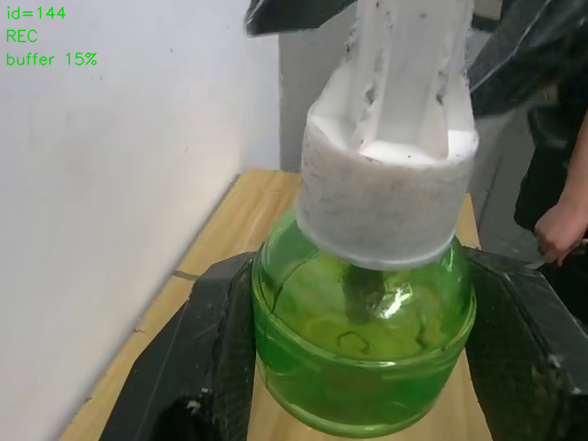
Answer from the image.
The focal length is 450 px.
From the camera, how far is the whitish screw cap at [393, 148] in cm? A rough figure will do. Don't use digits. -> six centimetres
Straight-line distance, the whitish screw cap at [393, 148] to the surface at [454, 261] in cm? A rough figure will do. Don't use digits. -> three centimetres
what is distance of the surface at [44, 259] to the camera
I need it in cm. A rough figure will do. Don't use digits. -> twenty-eight centimetres
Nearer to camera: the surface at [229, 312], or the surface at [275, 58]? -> the surface at [229, 312]
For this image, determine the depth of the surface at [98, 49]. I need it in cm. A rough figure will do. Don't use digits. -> thirty centimetres
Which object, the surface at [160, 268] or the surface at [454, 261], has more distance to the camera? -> the surface at [160, 268]
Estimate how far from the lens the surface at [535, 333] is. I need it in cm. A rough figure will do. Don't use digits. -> six centimetres
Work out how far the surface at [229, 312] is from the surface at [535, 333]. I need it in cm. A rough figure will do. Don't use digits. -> four centimetres
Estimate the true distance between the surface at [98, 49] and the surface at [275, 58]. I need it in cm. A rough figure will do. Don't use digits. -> forty-seven centimetres
